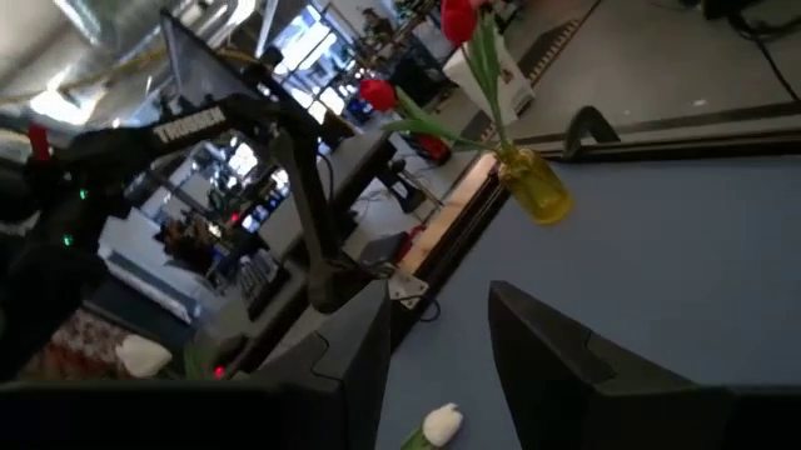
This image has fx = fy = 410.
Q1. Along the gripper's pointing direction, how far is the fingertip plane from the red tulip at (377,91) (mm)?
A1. about 421 millimeters

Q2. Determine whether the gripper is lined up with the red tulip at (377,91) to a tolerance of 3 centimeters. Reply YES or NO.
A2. NO

